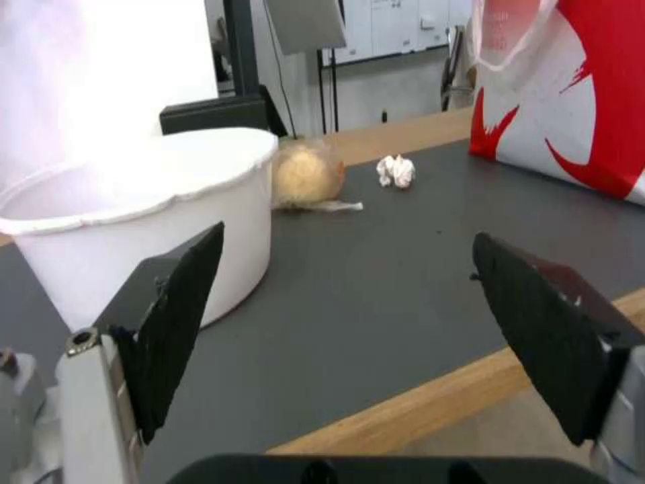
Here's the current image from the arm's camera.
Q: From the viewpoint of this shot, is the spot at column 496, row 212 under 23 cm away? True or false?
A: False.
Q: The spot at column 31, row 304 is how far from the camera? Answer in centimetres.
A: 29.2
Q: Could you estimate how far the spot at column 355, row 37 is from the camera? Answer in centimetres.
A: 266.0
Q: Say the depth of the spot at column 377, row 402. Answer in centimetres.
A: 18.2
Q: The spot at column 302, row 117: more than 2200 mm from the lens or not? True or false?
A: True.
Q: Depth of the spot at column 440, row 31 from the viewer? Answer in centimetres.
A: 287.7
